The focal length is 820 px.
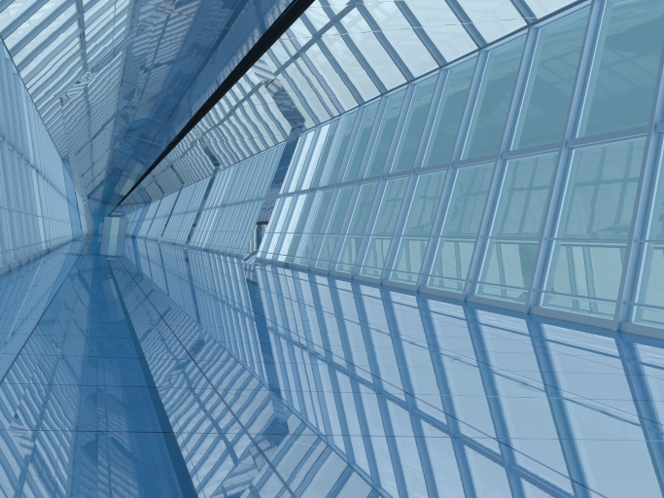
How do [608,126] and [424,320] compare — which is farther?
[608,126]

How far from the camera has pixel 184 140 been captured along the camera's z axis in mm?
27224

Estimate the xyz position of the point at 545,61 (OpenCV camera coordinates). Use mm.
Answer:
(10459, -8700, 40000)

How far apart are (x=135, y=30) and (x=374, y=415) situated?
1085cm

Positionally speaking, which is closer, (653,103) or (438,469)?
(438,469)

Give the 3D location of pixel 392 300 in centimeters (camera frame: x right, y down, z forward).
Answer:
(85, 65, 1274)

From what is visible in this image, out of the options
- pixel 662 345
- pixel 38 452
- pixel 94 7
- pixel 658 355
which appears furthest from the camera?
pixel 94 7

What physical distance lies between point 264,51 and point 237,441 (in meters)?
10.4

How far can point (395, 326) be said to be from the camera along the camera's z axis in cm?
861

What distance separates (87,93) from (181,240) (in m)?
37.4

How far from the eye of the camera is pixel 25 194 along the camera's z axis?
19.5 m

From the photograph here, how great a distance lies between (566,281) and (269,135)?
15023mm

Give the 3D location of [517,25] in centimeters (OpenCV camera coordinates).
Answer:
(322, -365, 1390)

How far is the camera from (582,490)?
314cm

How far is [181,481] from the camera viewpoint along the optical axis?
113 inches

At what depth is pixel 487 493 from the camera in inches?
119

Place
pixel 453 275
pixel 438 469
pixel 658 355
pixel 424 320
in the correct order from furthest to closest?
pixel 453 275 → pixel 424 320 → pixel 658 355 → pixel 438 469

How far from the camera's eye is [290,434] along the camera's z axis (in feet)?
11.9

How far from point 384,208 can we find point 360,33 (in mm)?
23240

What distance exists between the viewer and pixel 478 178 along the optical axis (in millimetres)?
35743

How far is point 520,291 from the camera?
35.9 meters

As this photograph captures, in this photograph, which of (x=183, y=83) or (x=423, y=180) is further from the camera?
(x=423, y=180)

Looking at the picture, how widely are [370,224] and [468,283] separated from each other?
6117mm
